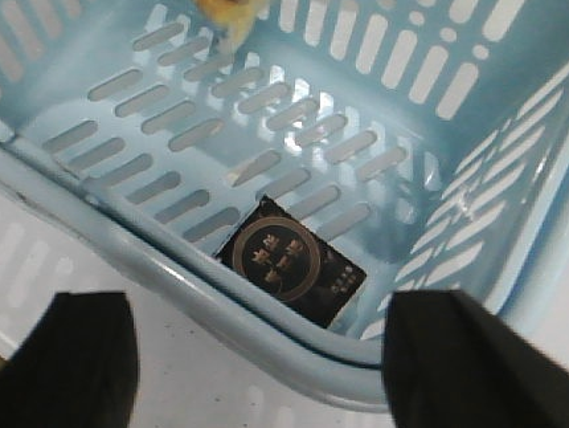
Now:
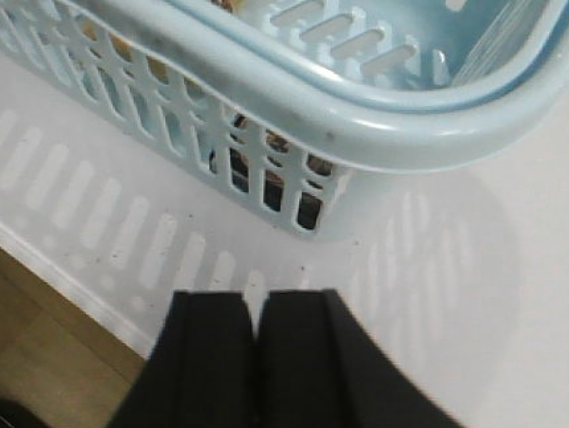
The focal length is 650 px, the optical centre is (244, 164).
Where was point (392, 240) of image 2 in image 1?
hidden
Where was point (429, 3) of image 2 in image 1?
[420, 109]
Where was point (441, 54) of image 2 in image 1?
[433, 158]
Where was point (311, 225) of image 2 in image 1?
hidden
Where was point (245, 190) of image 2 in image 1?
hidden
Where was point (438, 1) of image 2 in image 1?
[429, 109]
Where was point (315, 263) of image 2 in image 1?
hidden
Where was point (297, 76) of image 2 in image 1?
[280, 327]
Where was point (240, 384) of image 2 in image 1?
on the gripper
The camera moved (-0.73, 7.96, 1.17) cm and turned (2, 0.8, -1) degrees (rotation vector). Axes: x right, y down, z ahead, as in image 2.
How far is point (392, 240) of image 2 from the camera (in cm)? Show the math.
Same point in image 1: hidden, so can't triangulate
Estimated depth ≈ 35.7 cm
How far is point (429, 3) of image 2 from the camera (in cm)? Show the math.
Same point in image 1: (420, 109)
Lens distortion: small
Without the rotation = (420, 109) rotated by (-2, -0.8, 1) degrees = (411, 135)
Parallax in y = 135 − 3 = 132 px
Pixels from centre = 135 − 164 = -29 px
Depth = (focal length × move down − pixels from centre × move ahead) ÷ parallax = (650 × 7.96 − (-29) × 1.17) ÷ 132 = (5174 − (-33.93)) ÷ 132 = 5207.93 ÷ 132 = 39.5 cm
